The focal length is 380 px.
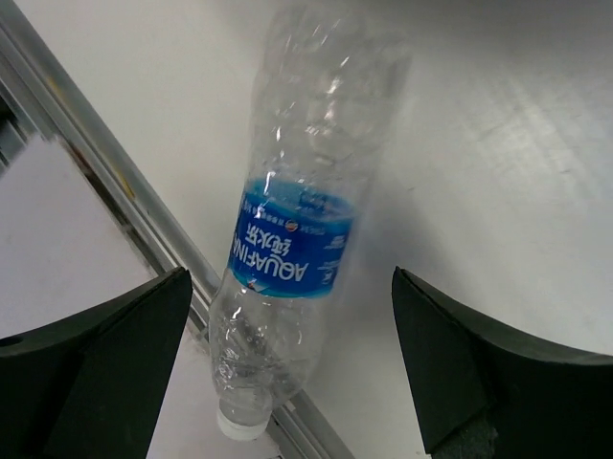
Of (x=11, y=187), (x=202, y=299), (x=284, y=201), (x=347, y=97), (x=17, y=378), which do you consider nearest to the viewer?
(x=17, y=378)

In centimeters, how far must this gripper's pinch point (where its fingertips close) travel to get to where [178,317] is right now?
4.5

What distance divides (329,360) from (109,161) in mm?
197

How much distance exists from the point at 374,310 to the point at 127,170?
185mm

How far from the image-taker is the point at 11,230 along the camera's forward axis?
292mm

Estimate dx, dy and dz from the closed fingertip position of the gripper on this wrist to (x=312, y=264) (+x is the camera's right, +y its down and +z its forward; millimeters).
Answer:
(9, -3, 22)

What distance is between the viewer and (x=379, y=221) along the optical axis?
0.21m

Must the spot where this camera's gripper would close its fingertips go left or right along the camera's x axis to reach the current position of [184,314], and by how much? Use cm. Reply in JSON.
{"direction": "left", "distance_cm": 4.0}

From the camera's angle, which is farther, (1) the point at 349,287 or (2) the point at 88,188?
(2) the point at 88,188

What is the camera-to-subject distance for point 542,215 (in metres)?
0.18

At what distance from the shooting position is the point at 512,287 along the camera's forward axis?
0.645 feet

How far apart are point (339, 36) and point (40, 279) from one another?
0.934 ft

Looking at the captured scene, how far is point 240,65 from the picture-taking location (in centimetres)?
21.0

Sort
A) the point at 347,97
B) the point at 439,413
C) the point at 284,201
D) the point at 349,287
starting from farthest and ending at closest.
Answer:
the point at 349,287 → the point at 347,97 → the point at 284,201 → the point at 439,413

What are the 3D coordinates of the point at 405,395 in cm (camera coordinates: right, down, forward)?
(6.0, 9.8, 22.8)

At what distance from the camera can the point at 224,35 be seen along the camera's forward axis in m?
0.21

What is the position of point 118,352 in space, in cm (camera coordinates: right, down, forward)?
(-4.7, 2.9, 9.2)

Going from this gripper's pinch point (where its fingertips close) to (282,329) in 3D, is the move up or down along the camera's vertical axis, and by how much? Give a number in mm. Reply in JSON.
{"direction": "down", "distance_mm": 31}

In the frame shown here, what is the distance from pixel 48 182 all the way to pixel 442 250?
27.4 cm

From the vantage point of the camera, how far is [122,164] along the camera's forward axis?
9.84 inches

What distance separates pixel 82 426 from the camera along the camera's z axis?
7.8cm

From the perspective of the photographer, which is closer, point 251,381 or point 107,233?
point 251,381

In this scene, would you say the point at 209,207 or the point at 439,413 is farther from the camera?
the point at 209,207

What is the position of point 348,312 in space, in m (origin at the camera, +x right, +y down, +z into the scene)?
(0.025, 0.046, 0.226)

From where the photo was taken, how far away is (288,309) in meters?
0.18

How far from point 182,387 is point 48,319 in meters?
0.13
